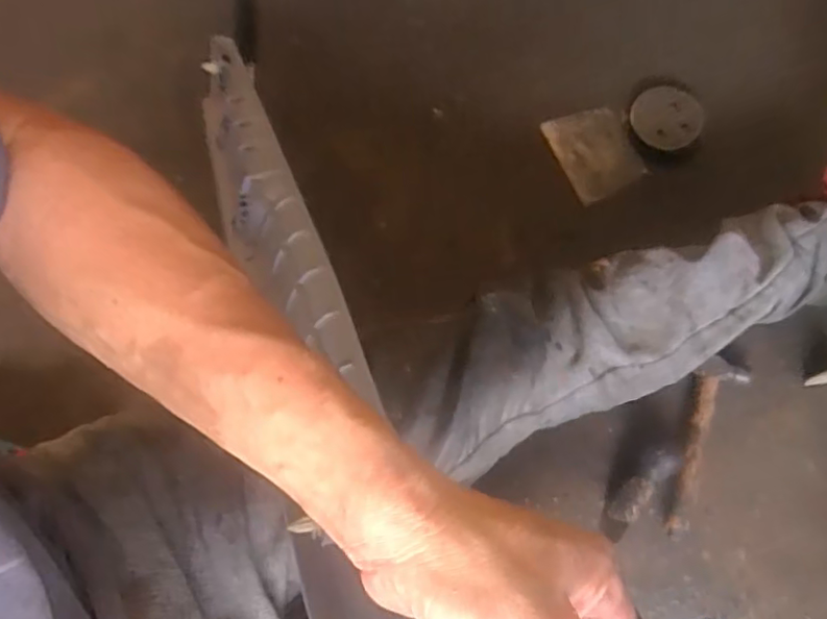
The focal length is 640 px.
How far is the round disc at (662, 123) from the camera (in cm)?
75.4
